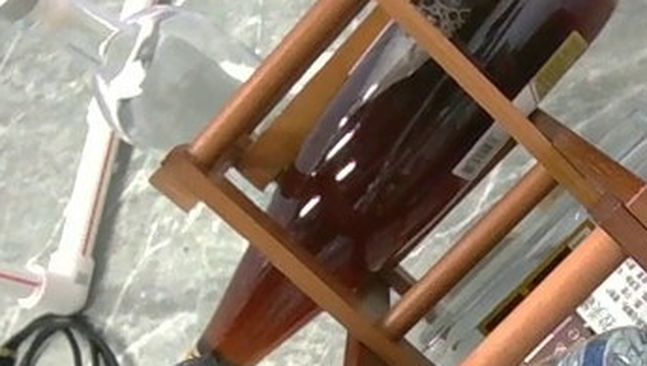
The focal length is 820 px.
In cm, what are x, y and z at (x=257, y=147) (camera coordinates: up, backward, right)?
(1.7, -43.0, -3.1)

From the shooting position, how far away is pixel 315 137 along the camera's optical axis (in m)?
0.384

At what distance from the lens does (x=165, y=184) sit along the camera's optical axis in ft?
1.112

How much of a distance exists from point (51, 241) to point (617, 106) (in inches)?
20.87

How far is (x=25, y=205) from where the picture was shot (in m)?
0.836

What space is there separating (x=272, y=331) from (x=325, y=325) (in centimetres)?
16.1

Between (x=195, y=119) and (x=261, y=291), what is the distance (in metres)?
0.164

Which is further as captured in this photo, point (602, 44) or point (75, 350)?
point (75, 350)

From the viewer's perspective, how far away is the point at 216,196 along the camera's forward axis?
33.8cm

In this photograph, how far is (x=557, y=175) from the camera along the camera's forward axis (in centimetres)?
31.7

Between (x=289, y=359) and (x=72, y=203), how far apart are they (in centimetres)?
26.9

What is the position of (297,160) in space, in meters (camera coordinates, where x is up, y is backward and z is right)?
(0.010, -0.392, -0.011)

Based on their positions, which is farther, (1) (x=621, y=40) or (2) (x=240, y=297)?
(1) (x=621, y=40)

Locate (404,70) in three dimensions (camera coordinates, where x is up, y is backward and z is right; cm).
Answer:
(4.7, -35.3, 3.5)

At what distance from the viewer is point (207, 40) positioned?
1.769ft

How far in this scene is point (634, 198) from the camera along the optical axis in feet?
0.689

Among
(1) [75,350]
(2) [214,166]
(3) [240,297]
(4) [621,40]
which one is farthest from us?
(1) [75,350]

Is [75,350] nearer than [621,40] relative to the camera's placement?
No

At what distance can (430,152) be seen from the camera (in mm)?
362

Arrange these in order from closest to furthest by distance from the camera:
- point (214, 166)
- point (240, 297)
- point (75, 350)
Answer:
point (214, 166)
point (240, 297)
point (75, 350)

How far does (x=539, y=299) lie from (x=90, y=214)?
1.860ft

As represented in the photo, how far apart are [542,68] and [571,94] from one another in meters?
0.177

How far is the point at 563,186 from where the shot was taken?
0.320 m
